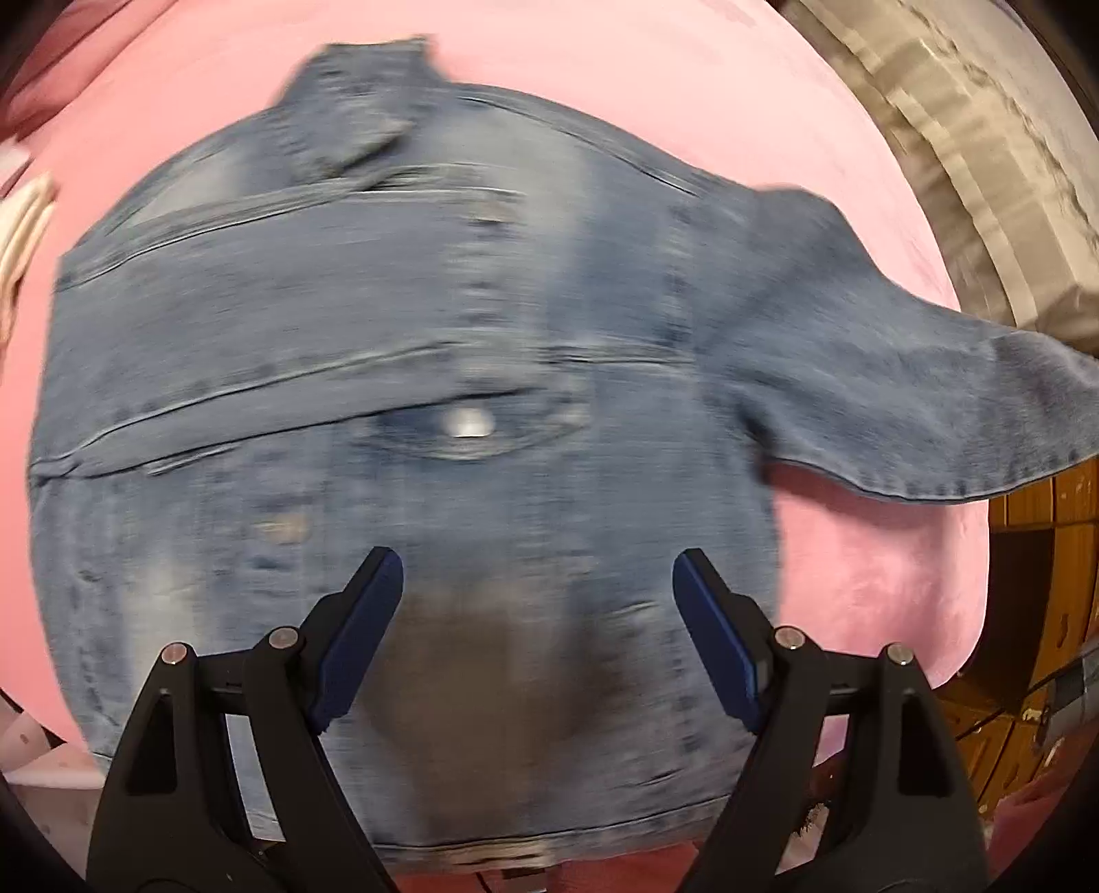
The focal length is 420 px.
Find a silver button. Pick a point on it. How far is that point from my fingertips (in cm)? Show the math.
Where the fingertips would meet: pixel (542, 554), depth ≈ 13.1 cm
Silver button: pixel (463, 420), depth ≈ 22.9 cm
Forward = object depth - fingertip depth = 22.9 - 13.1 = 9.8 cm
Right of the fingertips ≈ -4.3 cm
Down from the fingertips ≈ -4.8 cm
Straight-line distance = sqrt(forward^2 + right^2 + down^2) = sqrt(9.8^2 + (-4.3)^2 + (-4.8)^2) = 11.7 cm
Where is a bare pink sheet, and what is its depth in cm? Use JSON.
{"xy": [898, 562], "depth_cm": 27.3}
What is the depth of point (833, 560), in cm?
26.3
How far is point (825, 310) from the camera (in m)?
0.273
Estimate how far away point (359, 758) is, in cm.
18.2
